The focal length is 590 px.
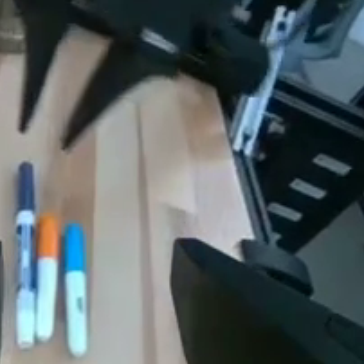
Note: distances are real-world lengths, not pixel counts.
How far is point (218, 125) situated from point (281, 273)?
19.2 centimetres

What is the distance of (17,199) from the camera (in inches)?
14.20

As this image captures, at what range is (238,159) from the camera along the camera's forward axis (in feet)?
1.879

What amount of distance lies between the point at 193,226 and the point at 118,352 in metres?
0.149

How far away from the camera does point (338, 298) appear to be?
85.11 inches

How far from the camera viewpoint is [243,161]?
0.577 metres

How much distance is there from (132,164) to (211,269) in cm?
37.8

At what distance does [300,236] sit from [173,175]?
34.6 centimetres

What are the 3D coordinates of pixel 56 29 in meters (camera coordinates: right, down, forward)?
(-0.064, -0.078, 0.292)

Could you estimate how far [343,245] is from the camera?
2450 millimetres

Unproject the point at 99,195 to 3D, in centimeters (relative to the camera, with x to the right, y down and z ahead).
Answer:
(-5.9, 1.0, 41.7)

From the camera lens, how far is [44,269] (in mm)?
326

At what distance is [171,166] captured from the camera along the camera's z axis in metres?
0.500

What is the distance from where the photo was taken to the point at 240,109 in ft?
1.981

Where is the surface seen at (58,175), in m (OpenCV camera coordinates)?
(-0.087, -0.004, 0.407)

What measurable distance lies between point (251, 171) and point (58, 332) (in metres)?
0.298

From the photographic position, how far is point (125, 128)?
50.2 cm

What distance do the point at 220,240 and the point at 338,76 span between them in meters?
3.097
